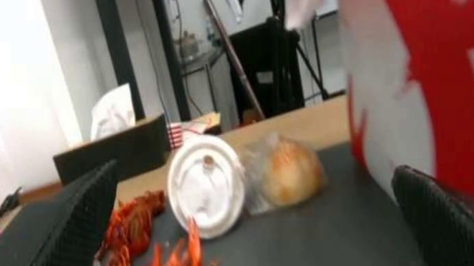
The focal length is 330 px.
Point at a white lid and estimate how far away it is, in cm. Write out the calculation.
Pixel: (205, 176)
Edges: (167, 186), (244, 186)
Apparent span = 244 - 167 = 77 px
Real span ≈ 8.9 cm
Distance from the camera = focal length · real span / apparent span = 330 · 8.9 / 77 = 38.1 cm
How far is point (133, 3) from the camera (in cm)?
110.3
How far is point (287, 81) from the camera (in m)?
2.19
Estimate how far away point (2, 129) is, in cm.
83.4
